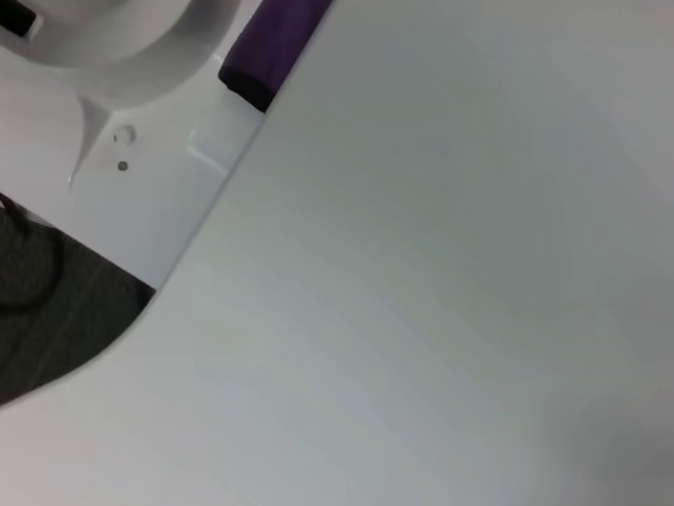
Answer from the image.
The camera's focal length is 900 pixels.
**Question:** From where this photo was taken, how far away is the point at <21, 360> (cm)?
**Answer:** 110.5

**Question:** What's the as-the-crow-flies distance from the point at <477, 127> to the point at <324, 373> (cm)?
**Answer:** 6.3

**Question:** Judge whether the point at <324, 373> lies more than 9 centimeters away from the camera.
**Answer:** yes

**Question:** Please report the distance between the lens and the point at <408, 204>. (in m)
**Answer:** 0.199

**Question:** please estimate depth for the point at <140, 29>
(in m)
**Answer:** 0.676

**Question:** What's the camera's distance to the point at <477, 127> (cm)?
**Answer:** 19.7

